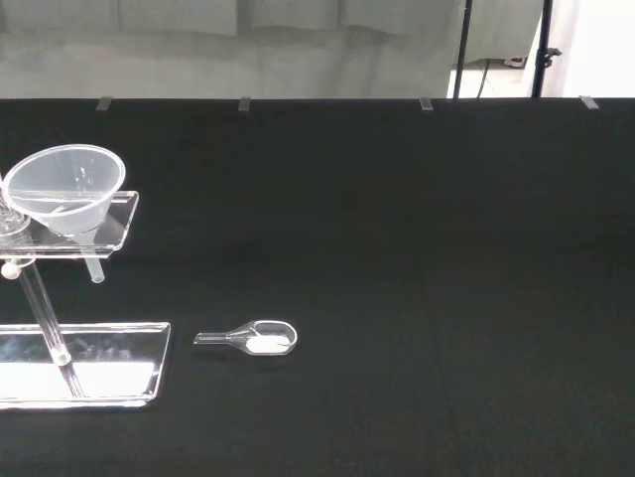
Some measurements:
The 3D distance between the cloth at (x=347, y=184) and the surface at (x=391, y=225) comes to 10.8 cm.
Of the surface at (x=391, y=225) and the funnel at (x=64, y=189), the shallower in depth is the funnel at (x=64, y=189).
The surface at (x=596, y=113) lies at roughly 103.9 cm from the camera.
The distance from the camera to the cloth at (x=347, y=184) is 86.6 cm.
